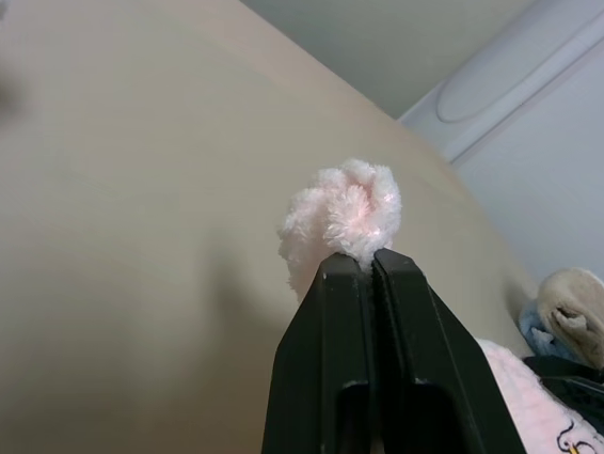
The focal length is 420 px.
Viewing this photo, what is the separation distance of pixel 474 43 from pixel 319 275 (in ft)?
3.385

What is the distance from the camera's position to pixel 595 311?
15.42 inches

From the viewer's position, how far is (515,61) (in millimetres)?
909

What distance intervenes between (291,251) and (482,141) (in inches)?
37.66

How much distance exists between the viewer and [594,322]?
1.256 feet

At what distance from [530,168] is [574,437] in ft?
2.452

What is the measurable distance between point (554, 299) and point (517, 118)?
0.637 m

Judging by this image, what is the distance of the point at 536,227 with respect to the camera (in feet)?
2.844

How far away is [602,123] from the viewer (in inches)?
32.15

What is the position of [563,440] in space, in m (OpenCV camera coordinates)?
(0.163, 0.134, 0.253)

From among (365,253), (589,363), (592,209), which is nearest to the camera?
(365,253)

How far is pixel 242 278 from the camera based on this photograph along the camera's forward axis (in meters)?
0.204

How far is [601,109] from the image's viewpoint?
2.690 ft

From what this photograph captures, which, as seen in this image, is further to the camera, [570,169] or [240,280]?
[570,169]

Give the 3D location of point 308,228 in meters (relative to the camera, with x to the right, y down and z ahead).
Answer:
(0.002, 0.000, 0.102)

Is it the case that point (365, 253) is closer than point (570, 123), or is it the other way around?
point (365, 253)

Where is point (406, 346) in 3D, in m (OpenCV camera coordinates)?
(0.016, 0.018, 0.063)

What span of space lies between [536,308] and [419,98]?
0.716m

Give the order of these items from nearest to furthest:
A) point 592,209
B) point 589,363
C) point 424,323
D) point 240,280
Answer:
point 424,323
point 240,280
point 589,363
point 592,209

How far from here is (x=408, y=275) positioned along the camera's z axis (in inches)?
2.99

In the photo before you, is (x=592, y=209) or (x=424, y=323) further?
(x=592, y=209)

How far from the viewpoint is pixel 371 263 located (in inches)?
3.45

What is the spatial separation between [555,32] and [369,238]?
1.031 m
